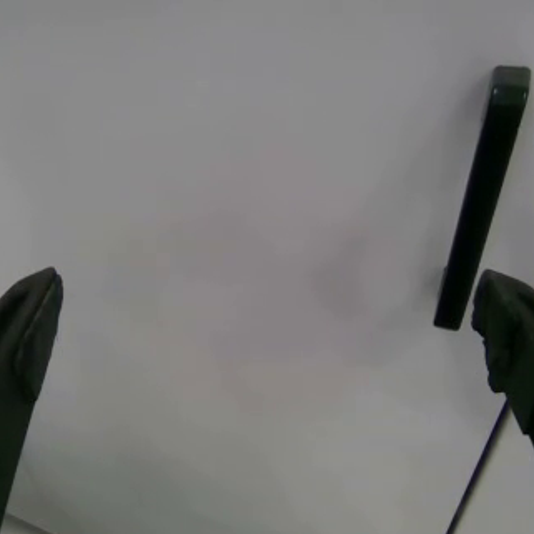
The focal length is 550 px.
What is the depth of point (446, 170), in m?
0.212
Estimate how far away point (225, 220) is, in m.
0.270
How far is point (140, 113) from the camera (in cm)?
25.3
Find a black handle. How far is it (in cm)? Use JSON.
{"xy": [511, 77], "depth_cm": 17.9}
